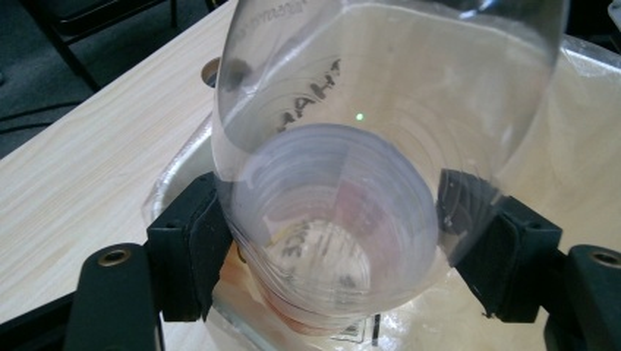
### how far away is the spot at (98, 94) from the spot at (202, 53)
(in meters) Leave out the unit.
0.112

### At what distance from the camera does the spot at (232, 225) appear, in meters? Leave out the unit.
0.090

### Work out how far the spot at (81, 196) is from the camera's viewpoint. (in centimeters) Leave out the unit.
25.9

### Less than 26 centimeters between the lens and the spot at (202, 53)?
No.

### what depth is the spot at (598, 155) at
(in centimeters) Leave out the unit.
14.5

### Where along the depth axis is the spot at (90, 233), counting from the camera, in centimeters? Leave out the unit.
24.3

